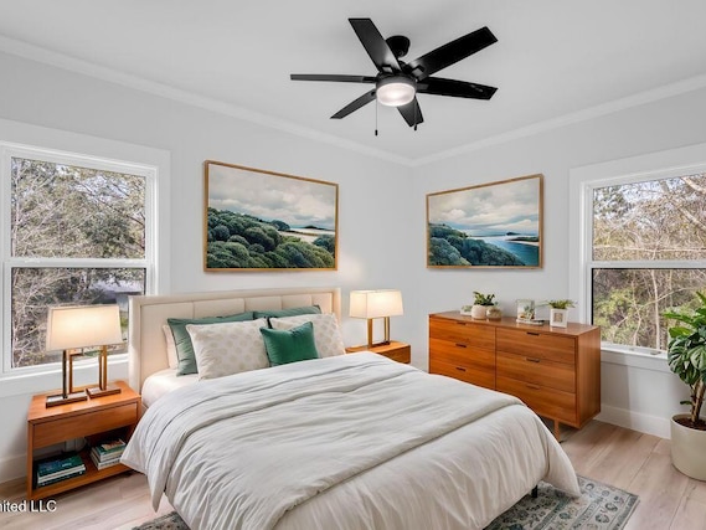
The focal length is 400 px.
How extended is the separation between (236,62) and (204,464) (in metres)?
2.38

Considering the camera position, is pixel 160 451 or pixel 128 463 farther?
pixel 128 463

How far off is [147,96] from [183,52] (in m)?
0.61

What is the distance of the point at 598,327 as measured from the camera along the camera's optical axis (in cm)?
335

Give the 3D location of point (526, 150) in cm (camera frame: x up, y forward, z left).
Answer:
(109, 387, -166)

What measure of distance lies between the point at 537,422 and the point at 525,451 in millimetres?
226

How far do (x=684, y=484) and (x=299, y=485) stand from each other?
2.56 metres

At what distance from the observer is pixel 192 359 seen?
2.68 metres

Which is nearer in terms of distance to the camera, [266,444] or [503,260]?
[266,444]

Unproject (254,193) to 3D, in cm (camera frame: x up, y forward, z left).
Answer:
(63, 349, 86)

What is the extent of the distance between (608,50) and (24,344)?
412 cm

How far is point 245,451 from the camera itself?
157 cm

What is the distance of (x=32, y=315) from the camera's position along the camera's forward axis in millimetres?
2546

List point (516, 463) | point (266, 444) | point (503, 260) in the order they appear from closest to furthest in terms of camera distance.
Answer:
point (266, 444)
point (516, 463)
point (503, 260)

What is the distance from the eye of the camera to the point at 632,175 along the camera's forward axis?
3.25m

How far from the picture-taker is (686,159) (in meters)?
2.98

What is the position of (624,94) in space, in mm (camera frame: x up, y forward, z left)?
(1315, 3150, -2099)

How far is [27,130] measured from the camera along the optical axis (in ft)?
7.95

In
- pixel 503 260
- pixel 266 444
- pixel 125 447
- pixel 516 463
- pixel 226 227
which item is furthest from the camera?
pixel 503 260

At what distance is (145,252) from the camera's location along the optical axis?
9.82 feet

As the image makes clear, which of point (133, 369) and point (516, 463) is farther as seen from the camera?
point (133, 369)

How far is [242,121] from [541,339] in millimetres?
3051

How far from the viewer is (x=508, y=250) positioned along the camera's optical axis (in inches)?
159
